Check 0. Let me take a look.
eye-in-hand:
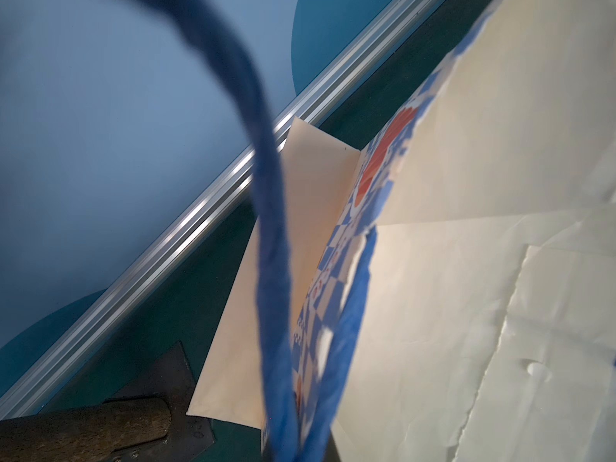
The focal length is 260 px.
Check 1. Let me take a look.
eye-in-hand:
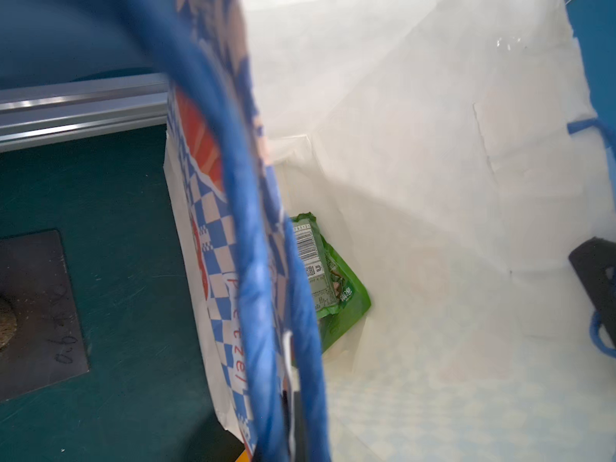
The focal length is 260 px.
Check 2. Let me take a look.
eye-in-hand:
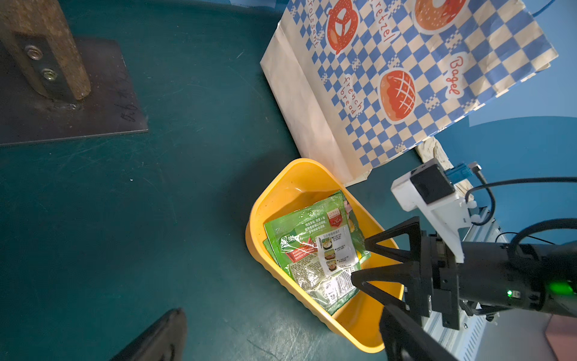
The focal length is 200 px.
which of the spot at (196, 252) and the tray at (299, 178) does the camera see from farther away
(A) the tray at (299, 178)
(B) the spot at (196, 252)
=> (A) the tray at (299, 178)
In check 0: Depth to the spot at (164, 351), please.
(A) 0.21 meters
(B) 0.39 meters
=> (B) 0.39 meters
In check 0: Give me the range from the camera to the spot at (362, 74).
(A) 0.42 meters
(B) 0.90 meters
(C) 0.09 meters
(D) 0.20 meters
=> (A) 0.42 meters
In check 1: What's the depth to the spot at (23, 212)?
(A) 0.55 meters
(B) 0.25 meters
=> (B) 0.25 meters
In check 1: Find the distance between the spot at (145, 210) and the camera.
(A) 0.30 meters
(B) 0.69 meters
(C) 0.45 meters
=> (A) 0.30 meters
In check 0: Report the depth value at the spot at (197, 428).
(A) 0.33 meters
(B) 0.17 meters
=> (A) 0.33 meters
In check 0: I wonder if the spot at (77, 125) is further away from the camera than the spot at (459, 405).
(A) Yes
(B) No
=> (A) Yes
